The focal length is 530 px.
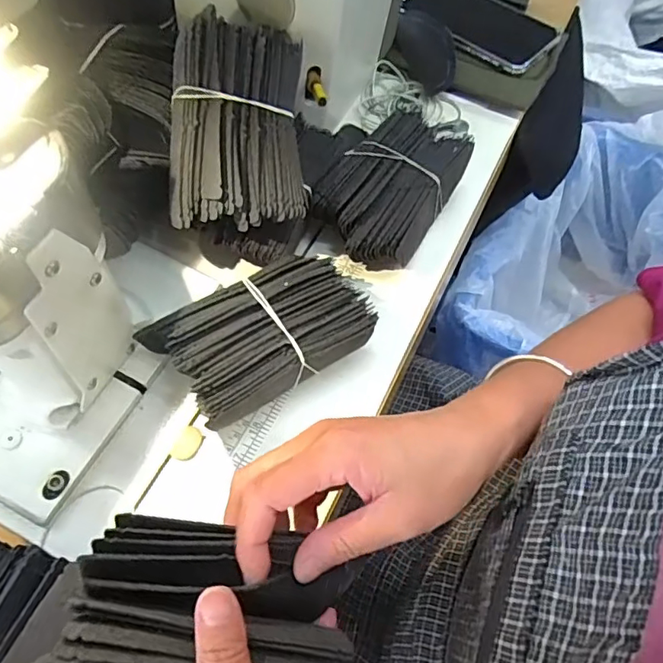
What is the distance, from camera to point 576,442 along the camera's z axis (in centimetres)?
22.7

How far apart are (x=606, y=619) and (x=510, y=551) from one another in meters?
0.055

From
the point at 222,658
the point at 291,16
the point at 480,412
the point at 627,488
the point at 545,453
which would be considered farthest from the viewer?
the point at 291,16

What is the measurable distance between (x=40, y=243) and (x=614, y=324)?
0.353m

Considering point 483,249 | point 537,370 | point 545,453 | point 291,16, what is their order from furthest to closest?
1. point 483,249
2. point 291,16
3. point 537,370
4. point 545,453

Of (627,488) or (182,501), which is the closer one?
(627,488)

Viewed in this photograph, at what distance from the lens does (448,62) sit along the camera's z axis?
1.771 ft

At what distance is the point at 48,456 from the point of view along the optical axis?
0.339m

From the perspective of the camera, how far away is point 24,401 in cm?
34.8

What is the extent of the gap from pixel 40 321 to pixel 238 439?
0.488 ft

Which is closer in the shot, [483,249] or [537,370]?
[537,370]

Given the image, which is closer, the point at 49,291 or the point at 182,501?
the point at 49,291

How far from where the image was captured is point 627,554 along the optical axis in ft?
0.588

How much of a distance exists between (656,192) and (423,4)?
439mm

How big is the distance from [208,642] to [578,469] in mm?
166

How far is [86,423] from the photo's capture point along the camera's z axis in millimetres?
351

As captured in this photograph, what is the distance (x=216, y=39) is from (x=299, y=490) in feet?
0.934

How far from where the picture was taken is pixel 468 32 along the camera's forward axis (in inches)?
21.99

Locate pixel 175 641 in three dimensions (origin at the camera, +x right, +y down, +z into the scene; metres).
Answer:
(-0.066, 0.131, 0.225)

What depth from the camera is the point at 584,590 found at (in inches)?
7.36

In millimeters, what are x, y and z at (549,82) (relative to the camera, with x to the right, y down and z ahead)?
(223, -255, 548)

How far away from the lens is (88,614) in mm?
221

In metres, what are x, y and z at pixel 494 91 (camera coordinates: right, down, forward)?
(0.159, -0.235, 0.523)
